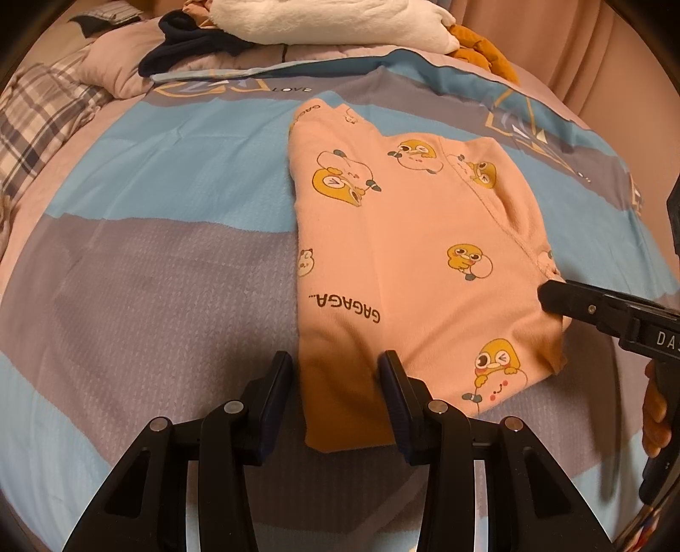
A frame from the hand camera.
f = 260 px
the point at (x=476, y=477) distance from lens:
97 millimeters.
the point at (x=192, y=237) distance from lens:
153 millimeters.
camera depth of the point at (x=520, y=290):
120 millimeters.
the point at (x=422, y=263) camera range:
133 millimeters.
